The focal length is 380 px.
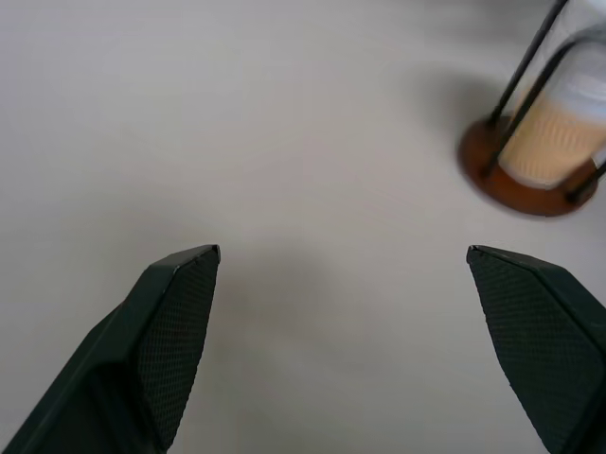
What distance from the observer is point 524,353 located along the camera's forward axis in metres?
0.078

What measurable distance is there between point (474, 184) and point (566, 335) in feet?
0.835

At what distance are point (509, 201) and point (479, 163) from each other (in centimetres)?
3.8

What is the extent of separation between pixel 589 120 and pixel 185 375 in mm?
268

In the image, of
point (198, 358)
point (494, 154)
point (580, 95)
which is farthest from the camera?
point (494, 154)

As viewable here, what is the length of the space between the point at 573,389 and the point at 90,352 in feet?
0.267

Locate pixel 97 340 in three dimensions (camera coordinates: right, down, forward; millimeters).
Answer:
(-34, 18, 60)

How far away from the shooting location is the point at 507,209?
286 mm

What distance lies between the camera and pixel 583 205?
0.288 meters

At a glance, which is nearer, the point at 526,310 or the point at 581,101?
the point at 526,310

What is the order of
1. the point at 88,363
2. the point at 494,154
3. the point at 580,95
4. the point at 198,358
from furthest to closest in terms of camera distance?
the point at 494,154 → the point at 580,95 → the point at 198,358 → the point at 88,363

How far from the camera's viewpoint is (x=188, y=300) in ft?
0.263

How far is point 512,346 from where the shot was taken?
0.271ft

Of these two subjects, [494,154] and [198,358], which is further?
[494,154]

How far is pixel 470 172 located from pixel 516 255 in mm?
227

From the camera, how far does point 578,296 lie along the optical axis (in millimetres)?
68

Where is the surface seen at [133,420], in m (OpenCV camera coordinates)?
(-0.029, 0.033, 0.063)

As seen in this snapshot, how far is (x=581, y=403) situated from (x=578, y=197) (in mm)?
273

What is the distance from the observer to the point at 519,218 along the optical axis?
0.282 metres

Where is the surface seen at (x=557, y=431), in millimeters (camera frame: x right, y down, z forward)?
(47, 38, 68)

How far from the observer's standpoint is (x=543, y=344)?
71 millimetres

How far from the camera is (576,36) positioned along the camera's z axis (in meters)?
0.206
